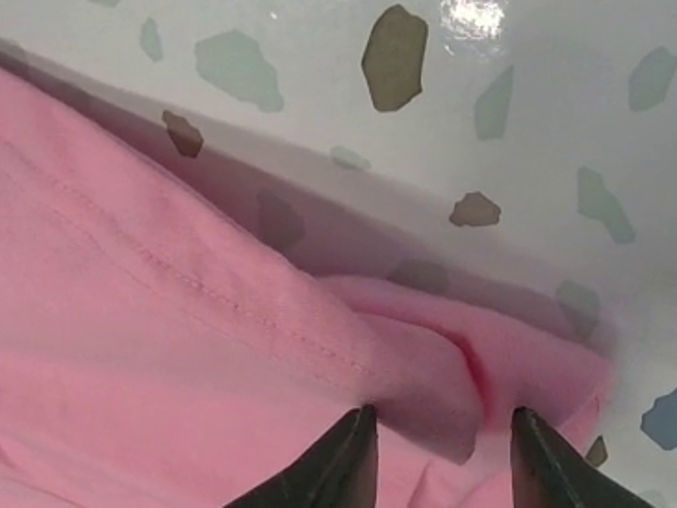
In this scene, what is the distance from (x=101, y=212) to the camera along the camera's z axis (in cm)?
16.7

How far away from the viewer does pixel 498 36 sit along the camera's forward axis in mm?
130

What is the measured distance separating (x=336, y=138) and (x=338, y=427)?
61 millimetres

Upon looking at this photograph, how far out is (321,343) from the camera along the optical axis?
0.149 meters

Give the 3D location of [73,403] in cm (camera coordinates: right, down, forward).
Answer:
(-7.5, 4.3, 21.8)

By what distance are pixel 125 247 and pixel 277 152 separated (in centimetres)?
3.8

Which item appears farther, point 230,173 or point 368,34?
point 230,173

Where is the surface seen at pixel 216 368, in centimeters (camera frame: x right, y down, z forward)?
(-2.9, 2.7, 17.8)

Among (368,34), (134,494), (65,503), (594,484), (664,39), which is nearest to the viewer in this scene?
(594,484)

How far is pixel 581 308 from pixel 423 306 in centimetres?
3.5

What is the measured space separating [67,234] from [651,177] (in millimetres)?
126

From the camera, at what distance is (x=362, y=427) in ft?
0.419

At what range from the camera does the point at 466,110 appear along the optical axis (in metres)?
0.141

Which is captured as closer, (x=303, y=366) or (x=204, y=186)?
(x=303, y=366)

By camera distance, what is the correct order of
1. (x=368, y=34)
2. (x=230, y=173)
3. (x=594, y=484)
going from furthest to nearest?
(x=230, y=173)
(x=368, y=34)
(x=594, y=484)

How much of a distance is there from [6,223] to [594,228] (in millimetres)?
134

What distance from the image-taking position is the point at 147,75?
165 millimetres

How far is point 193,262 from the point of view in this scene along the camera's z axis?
0.158m

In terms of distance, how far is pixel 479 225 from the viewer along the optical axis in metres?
0.153

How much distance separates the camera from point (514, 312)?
16.3cm

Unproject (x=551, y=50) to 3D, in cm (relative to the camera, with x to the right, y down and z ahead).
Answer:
(3.7, -3.6, 12.8)

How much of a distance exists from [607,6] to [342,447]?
0.278ft
